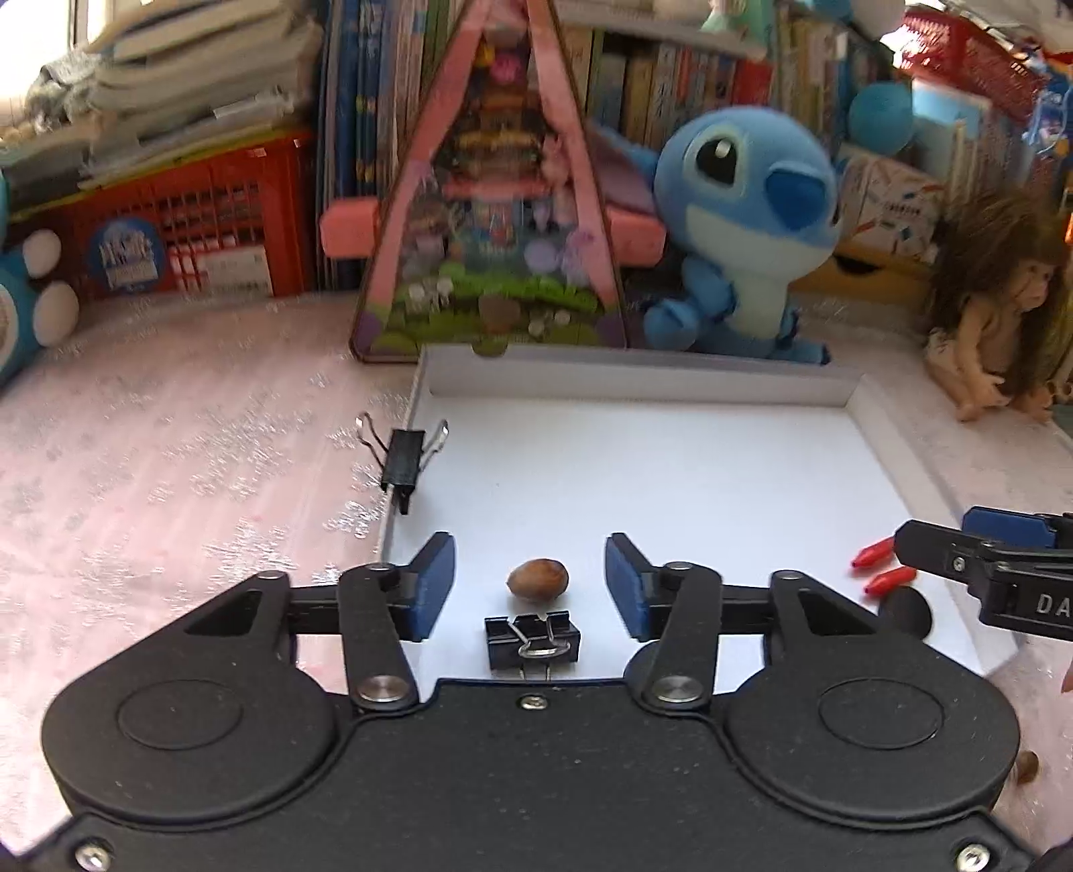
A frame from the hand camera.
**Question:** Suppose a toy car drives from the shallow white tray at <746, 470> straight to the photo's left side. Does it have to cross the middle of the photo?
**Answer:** yes

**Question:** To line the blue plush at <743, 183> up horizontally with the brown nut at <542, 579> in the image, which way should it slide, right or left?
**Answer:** left

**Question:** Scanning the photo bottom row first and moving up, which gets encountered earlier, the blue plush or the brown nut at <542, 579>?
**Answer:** the brown nut

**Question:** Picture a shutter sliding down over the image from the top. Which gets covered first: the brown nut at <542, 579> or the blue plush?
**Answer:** the blue plush

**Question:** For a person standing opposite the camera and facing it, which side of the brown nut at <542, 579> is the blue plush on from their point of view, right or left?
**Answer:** left

